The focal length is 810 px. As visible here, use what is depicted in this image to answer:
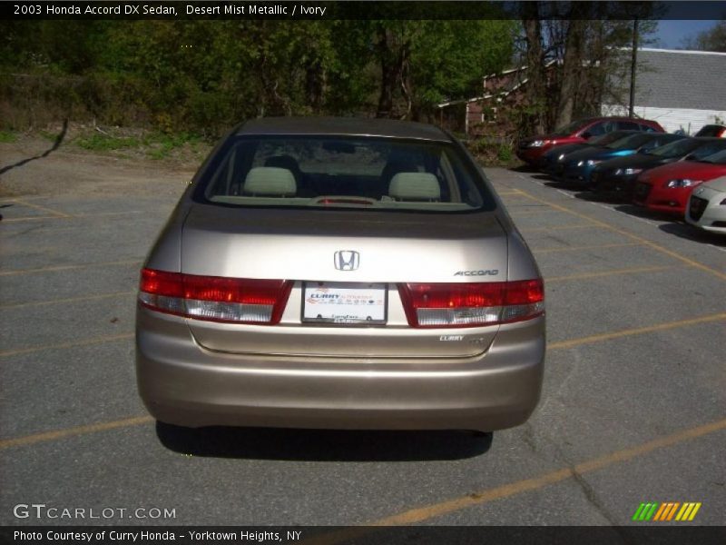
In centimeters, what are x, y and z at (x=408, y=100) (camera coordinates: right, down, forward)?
(170, -639, 2994)

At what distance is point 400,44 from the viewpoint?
29562 millimetres

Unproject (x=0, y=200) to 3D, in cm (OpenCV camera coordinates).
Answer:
(-622, -124, 1384)

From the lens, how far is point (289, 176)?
429cm

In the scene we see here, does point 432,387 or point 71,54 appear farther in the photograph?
point 71,54

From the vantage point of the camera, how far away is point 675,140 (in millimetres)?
17906

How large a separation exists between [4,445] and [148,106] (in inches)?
893

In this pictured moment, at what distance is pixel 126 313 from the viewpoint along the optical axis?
6754 mm

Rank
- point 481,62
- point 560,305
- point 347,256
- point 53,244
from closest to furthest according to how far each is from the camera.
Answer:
point 347,256 < point 560,305 < point 53,244 < point 481,62

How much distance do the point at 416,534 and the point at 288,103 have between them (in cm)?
2421

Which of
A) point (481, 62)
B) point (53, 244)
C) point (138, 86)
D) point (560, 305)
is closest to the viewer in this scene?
point (560, 305)

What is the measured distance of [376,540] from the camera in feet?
10.9

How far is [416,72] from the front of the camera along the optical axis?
38.7m

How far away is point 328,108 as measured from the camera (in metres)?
30.1

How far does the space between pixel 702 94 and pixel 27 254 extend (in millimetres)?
41617

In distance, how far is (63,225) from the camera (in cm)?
1142

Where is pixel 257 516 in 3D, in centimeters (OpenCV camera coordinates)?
(-45, 105, 346)

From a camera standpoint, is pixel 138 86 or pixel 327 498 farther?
pixel 138 86

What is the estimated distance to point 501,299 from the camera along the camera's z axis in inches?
137

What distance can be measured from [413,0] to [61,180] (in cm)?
1537

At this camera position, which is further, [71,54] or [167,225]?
[71,54]

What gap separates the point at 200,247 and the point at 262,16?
72.8 ft

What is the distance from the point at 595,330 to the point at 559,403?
1.90 meters
